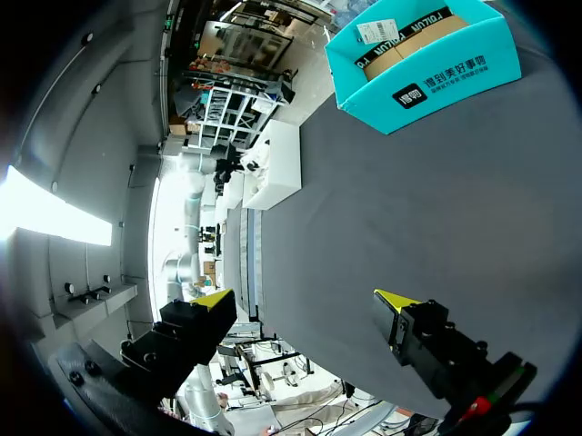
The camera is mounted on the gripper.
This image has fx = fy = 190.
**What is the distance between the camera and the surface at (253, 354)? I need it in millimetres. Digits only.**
3924

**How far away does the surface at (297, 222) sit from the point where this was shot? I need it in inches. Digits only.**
29.2

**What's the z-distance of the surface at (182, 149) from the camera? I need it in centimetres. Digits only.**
412.6

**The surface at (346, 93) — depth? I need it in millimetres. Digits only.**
339

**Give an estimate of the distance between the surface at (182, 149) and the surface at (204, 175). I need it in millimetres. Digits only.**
4734

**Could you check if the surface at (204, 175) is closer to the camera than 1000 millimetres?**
Yep.

